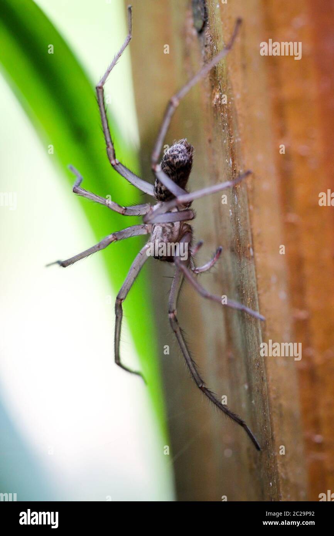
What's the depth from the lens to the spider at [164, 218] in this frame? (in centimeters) It's about 8.6 centimeters away.
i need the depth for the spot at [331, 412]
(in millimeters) Approximately 63 millimeters.
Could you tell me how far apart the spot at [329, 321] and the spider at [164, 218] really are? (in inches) Just about 1.4 inches.
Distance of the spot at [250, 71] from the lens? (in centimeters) About 6.3 centimeters from the camera.
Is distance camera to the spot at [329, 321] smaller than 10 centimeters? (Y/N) Y.
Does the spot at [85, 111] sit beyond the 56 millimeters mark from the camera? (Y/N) Y.
